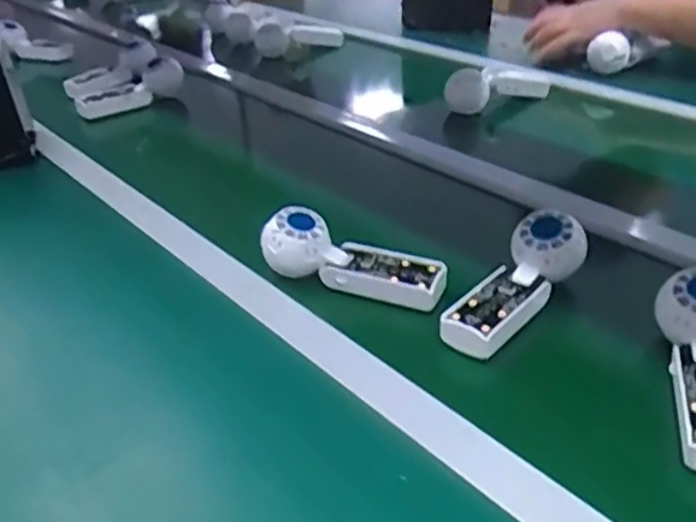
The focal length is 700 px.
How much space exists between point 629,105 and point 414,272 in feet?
2.341

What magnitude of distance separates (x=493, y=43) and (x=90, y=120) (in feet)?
2.566

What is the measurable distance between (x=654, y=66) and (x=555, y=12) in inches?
8.65

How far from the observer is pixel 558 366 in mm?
609

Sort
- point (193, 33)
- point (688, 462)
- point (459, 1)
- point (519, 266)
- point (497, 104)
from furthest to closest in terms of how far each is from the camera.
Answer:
point (193, 33)
point (459, 1)
point (497, 104)
point (519, 266)
point (688, 462)

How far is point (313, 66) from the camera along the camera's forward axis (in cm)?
144.2

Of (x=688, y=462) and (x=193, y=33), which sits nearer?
(x=688, y=462)

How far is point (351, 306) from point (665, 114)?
768 mm

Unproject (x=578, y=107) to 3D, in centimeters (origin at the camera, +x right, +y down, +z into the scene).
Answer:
(37.6, -25.0, 113.9)

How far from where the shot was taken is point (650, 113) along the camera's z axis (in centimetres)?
114.4

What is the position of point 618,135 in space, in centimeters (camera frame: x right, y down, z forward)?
(47.1, -21.9, 121.6)

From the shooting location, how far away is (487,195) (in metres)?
1.627

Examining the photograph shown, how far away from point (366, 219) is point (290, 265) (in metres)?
1.066

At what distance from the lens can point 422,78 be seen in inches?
58.62

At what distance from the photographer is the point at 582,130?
119.4cm

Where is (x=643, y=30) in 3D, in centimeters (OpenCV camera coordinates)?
(49.1, -38.3, 116.0)

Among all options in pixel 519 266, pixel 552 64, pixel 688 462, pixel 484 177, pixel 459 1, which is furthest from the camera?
pixel 484 177

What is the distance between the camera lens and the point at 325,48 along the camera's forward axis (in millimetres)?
1422

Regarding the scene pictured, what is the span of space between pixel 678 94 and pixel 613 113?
19.8 cm

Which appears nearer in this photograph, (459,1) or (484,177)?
(459,1)

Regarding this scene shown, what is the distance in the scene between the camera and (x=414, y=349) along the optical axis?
0.611 meters

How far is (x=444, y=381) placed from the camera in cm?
59.7

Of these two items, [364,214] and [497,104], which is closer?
[497,104]
